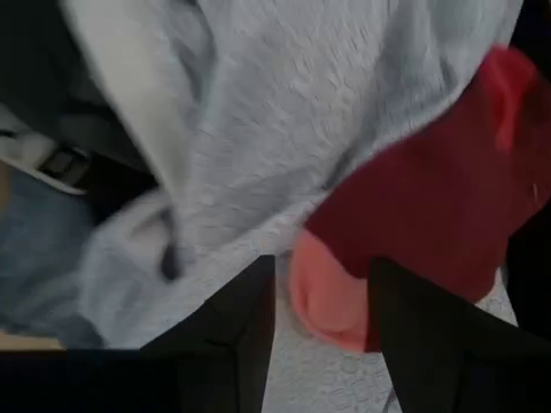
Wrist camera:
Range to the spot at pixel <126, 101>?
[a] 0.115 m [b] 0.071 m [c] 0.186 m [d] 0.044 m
[a]
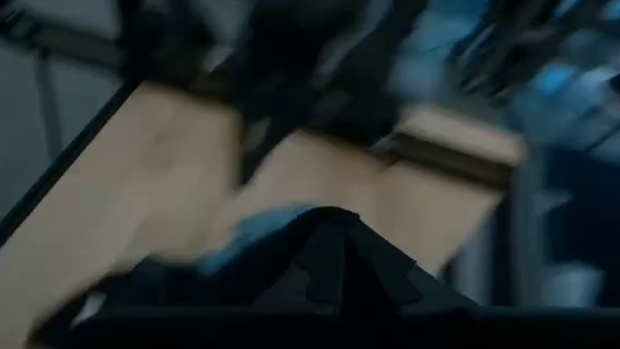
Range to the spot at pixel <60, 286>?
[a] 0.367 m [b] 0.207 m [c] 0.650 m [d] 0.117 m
[a]
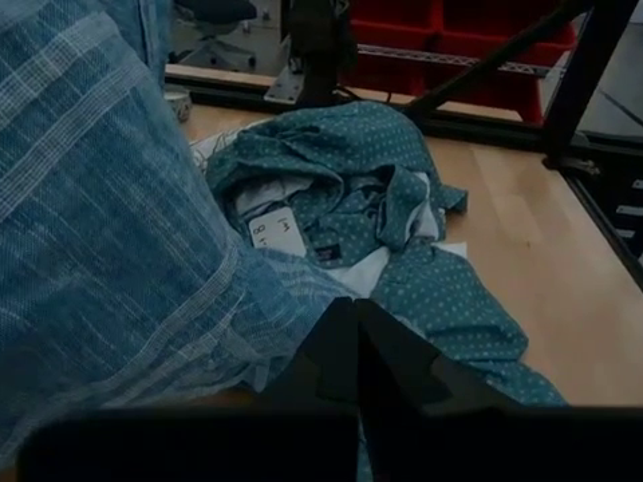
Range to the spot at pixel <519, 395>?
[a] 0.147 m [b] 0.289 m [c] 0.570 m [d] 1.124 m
[b]
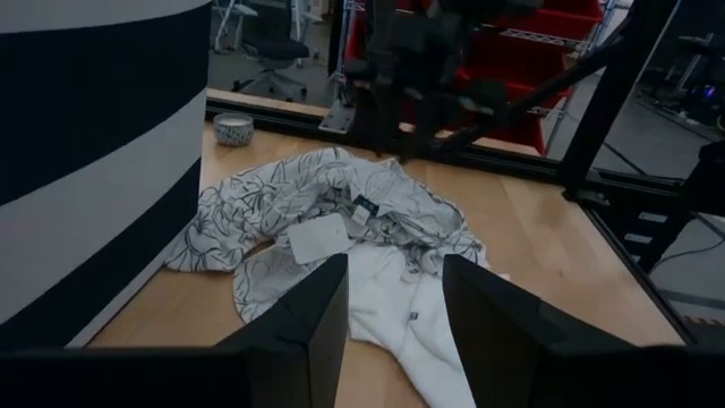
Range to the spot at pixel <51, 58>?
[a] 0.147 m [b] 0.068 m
[a]
